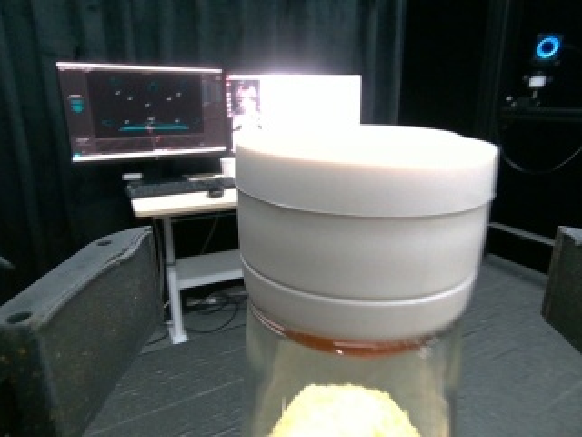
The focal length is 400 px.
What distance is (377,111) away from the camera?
7.404 ft

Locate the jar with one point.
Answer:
[361,274]

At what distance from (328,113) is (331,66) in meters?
0.34

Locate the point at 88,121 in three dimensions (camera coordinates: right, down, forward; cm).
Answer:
(-77.7, -37.4, 154.3)

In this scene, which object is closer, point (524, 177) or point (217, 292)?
point (524, 177)

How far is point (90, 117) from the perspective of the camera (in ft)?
5.06

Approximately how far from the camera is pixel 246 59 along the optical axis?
1915 mm

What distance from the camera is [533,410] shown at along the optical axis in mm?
573

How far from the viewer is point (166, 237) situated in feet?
5.51

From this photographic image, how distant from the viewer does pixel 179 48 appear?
180.1 cm

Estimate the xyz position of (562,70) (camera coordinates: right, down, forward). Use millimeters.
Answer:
(847, -462, 1179)

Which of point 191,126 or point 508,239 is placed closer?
point 508,239

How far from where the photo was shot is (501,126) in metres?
1.32

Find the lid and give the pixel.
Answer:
(368, 168)

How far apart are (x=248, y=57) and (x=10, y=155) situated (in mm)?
1103

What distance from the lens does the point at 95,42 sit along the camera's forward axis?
1.68 meters

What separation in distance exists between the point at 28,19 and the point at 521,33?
182.8 centimetres

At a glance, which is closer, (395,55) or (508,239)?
(508,239)

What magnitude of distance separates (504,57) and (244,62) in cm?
115.9
